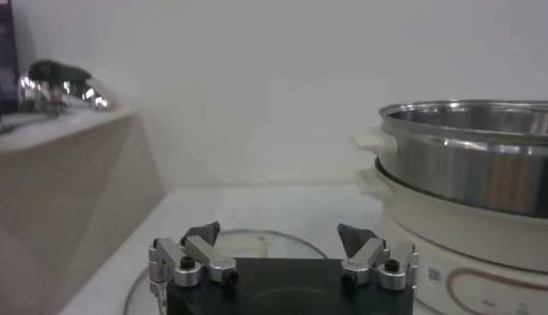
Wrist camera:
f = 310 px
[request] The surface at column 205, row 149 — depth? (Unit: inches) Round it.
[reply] 30 inches
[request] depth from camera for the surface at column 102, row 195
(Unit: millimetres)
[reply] 818 millimetres
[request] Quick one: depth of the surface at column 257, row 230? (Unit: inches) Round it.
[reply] 23 inches
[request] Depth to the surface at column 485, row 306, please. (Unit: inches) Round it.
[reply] 12 inches
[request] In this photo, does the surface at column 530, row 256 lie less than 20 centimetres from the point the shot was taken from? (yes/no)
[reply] No
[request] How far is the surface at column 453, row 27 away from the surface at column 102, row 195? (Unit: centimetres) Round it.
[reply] 93 centimetres
